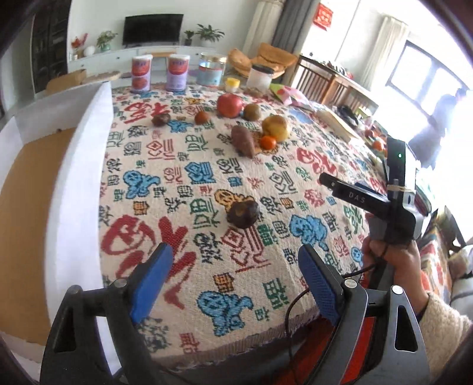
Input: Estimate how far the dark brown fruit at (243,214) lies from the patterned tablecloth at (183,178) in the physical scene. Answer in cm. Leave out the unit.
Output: 11.3
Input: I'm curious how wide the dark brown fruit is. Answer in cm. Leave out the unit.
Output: 4.5
